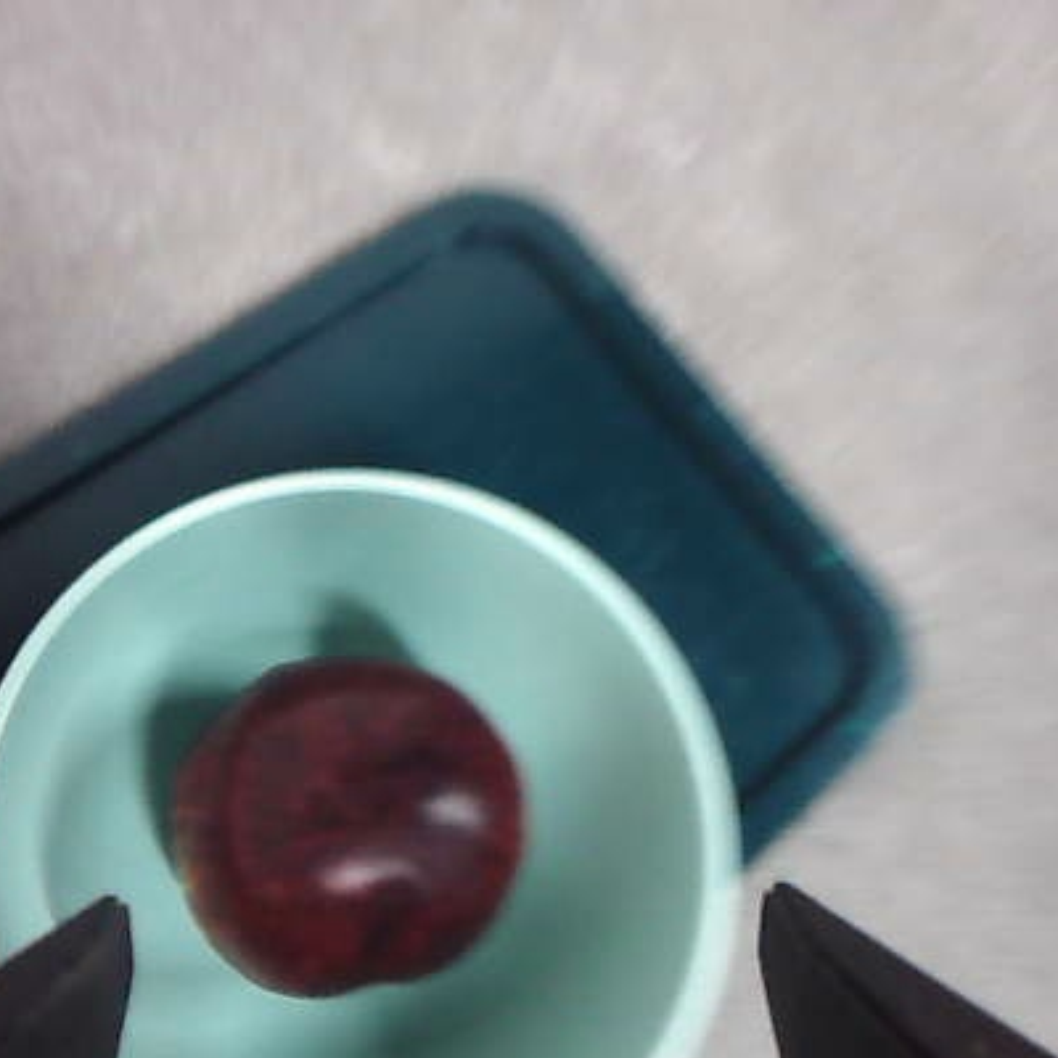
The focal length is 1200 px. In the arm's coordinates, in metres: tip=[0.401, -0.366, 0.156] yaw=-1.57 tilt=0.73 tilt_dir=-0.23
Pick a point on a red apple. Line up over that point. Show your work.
Red apple: pixel (345, 805)
Spot straight below the gripper: (372, 977)
Error right in the image ≈ -0.007 m
Error up in the image ≈ 0.025 m
Image right, in the arm's axes = (cos(yaw), sin(yaw)) = (cos(-1.57), sin(-1.57)) = (0.001, -1.000)
Image up, in the arm's axes = (-sin(yaw), cos(yaw)) = (1.000, 0.001)
Move = error right × image right + error up × image up = -0.007 × (0.001, -1.000) + 0.025 × (1.000, 0.001) = (0.025, 0.007) m
New position = tip + move = (0.401, -0.366) + (0.025, 0.007) = (0.426, -0.359) m
Length of the move = √(0.025² + 0.007²) = 0.026 m
Lined up already (within 0.02 m)? 0.026 ≥ 0.02, so no
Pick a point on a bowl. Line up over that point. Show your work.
Bowl: pixel (580, 1046)
Spot straight below the gripper: (372, 977)
Error right in the image ≈ 0.036 m
Error up in the image ≈ -0.010 m
Image right, in the arm's axes = (cos(yaw), sin(yaw)) = (cos(-1.57), sin(-1.57)) = (0.001, -1.000)
Image up, in the arm's axes = (-sin(yaw), cos(yaw)) = (1.000, 0.001)
Move = error right × image right + error up × image up = 0.036 × (0.001, -1.000) + (-0.010) × (1.000, 0.001) = (-0.010, -0.036) m
New position = tip + move = (0.401, -0.366) + (-0.010, -0.036) = (0.391, -0.402) m
Length of the move = √((-0.010)² + (-0.036)²) = 0.037 m
Lined up already (within 0.02 m)? 0.037 ≥ 0.02, so no
